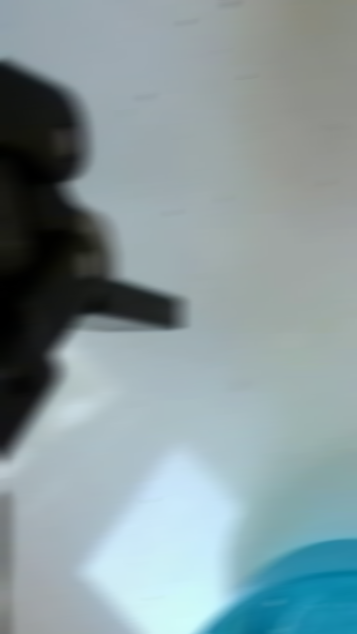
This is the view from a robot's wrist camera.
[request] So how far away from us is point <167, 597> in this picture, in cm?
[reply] 25
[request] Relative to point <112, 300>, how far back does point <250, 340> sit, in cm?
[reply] 10
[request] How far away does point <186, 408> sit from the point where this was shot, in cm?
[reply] 24
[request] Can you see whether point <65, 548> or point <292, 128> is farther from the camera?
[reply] point <65, 548>
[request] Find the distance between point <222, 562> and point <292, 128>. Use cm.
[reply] 15
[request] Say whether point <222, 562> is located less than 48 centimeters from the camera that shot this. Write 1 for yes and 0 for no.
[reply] 1
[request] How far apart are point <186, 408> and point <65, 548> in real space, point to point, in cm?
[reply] 8
